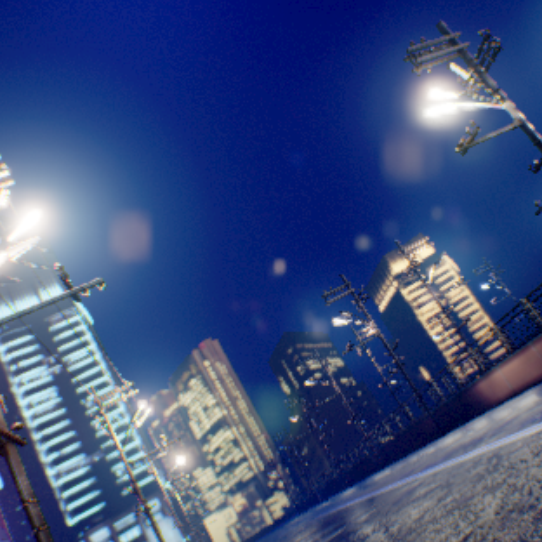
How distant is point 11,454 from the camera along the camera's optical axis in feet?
29.7

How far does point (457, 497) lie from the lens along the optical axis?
6.16m

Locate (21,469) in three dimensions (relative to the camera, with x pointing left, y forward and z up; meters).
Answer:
(3.67, 8.97, -3.04)

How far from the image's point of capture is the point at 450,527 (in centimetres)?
486

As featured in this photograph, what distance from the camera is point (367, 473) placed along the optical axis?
43.5 meters

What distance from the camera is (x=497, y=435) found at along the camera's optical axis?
33.2 feet

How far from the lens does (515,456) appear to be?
21.0ft

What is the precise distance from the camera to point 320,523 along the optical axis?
19.6 m

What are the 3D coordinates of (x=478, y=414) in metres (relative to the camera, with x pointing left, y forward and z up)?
(-9.15, 23.03, -6.29)

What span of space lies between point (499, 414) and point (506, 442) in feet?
26.9

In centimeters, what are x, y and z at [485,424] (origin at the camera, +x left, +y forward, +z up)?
(-621, 1511, -443)

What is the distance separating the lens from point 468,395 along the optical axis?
2344 centimetres

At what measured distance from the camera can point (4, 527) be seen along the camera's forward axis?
48777 mm
